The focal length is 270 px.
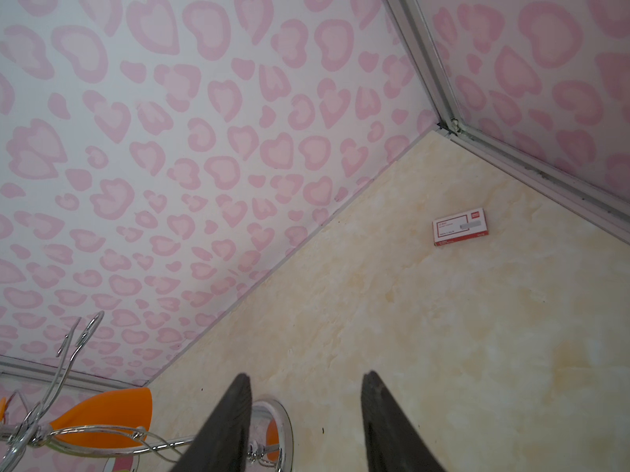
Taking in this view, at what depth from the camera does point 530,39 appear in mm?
311

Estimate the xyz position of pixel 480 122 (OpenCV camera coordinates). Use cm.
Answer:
(31.4, -20.1, 51.9)

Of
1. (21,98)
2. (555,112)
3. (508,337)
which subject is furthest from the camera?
(21,98)

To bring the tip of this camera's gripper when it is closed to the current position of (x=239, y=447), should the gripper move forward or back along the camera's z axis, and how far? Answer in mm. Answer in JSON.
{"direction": "back", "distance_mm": 19}

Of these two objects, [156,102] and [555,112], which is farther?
[156,102]

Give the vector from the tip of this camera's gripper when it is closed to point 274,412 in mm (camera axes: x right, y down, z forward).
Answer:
(-63, 228, 348)

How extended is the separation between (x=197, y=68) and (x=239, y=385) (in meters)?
0.496

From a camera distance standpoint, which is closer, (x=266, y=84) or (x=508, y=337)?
(x=508, y=337)

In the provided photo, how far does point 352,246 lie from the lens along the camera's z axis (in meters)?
0.541

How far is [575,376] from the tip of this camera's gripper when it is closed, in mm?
316

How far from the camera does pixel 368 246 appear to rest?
1.679ft

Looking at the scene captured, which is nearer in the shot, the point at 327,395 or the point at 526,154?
the point at 327,395

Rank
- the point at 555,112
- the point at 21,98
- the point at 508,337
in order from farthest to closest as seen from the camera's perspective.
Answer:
the point at 21,98 > the point at 555,112 > the point at 508,337

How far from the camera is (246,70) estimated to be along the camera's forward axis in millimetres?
451

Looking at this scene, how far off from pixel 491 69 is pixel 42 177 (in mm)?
779

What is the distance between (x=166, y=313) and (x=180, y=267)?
170mm

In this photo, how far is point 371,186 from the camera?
1.936 ft

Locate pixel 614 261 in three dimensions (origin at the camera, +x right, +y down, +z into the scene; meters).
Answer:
(0.309, 0.024, 0.288)

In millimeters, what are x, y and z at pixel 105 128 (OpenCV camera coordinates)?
(-372, -179, 452)

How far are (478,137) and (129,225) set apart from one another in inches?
29.17

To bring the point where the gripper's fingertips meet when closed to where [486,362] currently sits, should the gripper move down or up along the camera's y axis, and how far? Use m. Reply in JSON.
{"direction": "down", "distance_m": 0.086}

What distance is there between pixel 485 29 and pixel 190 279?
0.727 metres

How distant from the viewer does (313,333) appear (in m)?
0.495

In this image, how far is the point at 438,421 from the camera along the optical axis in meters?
0.313

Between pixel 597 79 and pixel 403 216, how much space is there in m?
0.271

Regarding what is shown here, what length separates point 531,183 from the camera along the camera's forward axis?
382mm

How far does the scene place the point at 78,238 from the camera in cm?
55.0
